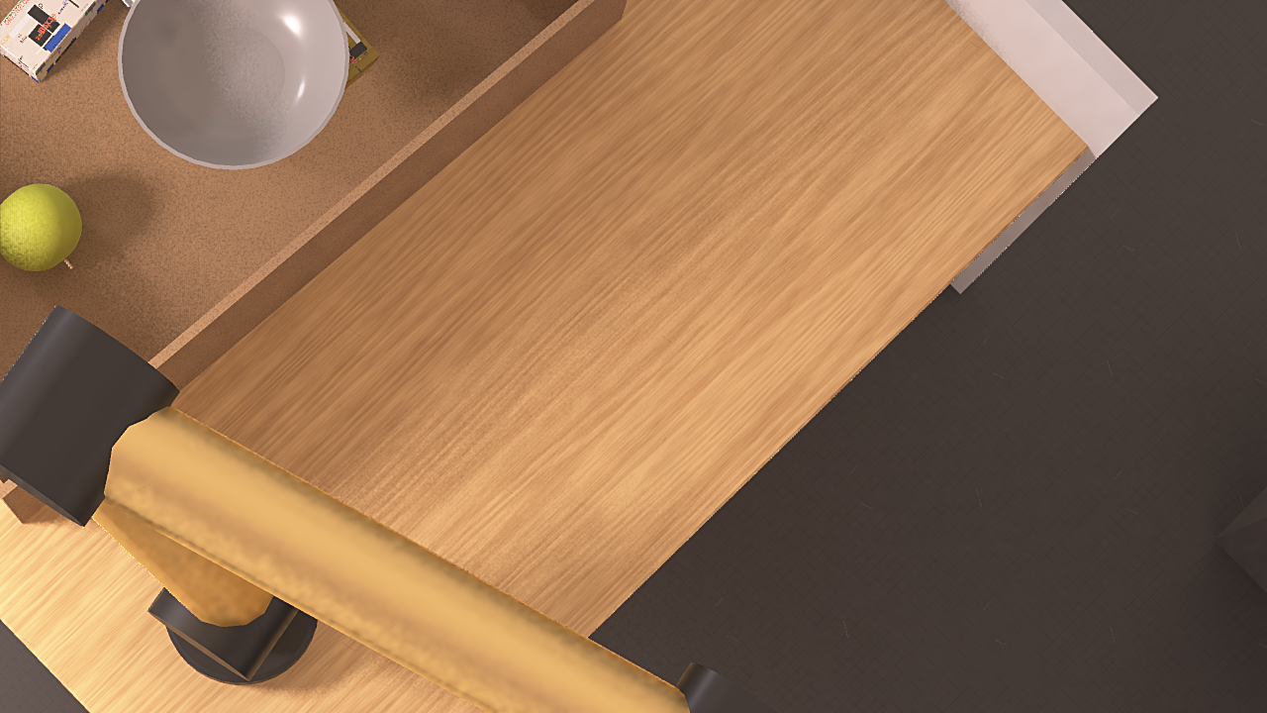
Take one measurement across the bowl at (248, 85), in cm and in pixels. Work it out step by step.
Actual size ≈ 16.1 cm
Endpoints: (121, 85), (344, 85)
Apparent size = 344 − 121 = 223 px
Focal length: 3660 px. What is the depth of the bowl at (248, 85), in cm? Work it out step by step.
Depth = focal length × actual size / apparent size = 3660 × 16.1 / 223 = 264.2 cm
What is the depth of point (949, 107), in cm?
285.0
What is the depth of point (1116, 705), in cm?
343.7
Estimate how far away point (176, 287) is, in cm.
277.7
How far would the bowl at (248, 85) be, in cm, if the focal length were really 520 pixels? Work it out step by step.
Depth = focal length × actual size / apparent size = 520 × 16.1 / 223 = 37.5 cm
